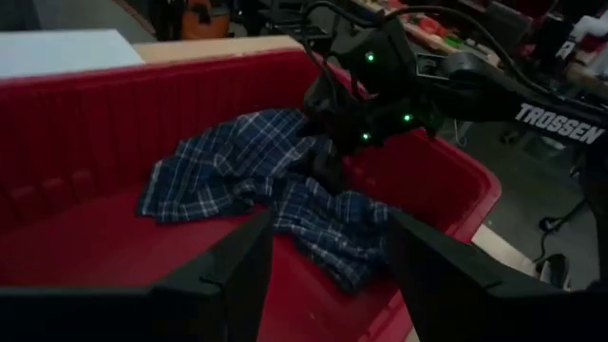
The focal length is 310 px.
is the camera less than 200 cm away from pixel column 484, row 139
no
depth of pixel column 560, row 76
1.92 m
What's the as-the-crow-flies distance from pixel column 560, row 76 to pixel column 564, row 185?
1.35 m
